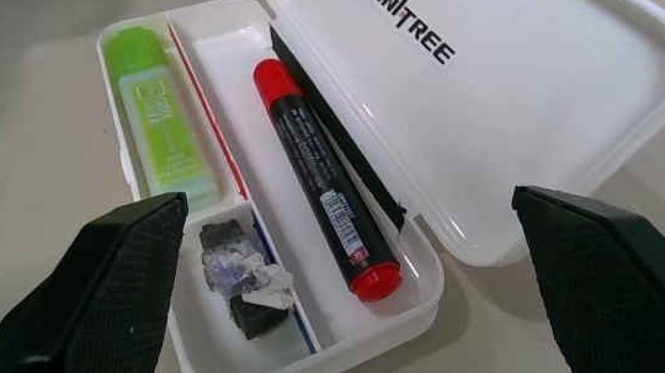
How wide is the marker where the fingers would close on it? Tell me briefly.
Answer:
Best guess: 0.018m.
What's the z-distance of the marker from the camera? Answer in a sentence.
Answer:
It's about 0.190m away.
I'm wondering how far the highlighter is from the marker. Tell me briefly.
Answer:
approx 0.076m
